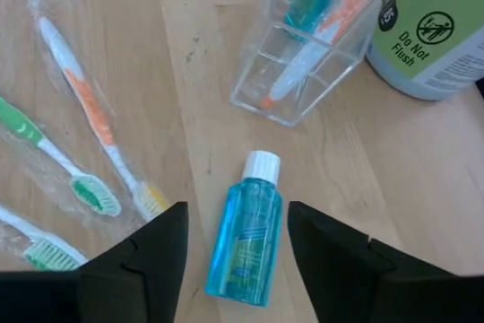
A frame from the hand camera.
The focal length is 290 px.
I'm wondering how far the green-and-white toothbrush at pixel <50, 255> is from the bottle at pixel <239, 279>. about 3.9in
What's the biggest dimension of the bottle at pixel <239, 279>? about 3.5in
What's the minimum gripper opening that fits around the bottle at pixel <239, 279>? about 1.4in
